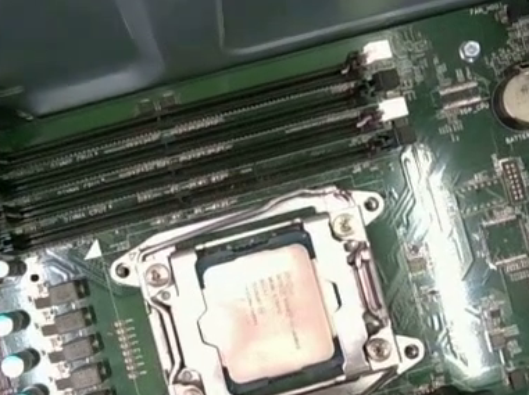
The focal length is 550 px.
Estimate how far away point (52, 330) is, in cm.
19.9
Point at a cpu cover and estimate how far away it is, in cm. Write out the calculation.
Pixel: (357, 282)
Endpoints: (156, 341), (378, 280)
Size in the image = sqrt((378 - 156)^2 + (341 - 280)^2) = 230 px
Actual size ≈ 8.2 cm
Depth = focal length * actual size / size in the image = 550 * 8.2 / 230 = 19.6 cm
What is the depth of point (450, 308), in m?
0.203
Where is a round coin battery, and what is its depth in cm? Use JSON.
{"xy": [524, 97], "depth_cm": 20.0}
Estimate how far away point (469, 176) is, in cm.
20.5
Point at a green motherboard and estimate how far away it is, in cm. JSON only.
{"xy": [524, 266], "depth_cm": 20.4}
